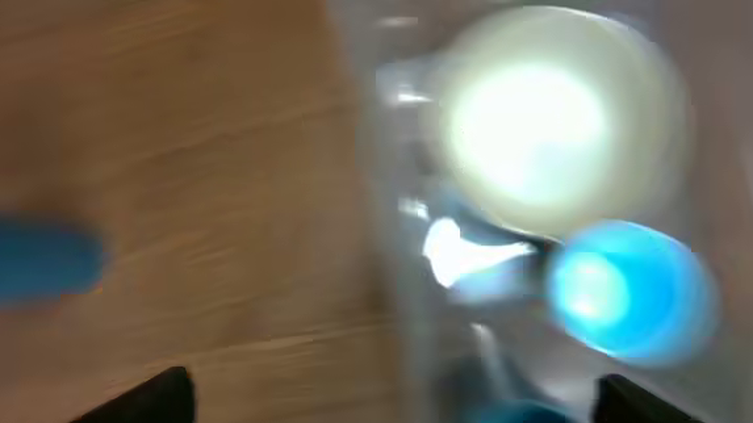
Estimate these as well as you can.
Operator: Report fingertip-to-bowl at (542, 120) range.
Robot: About 12.9 inches.
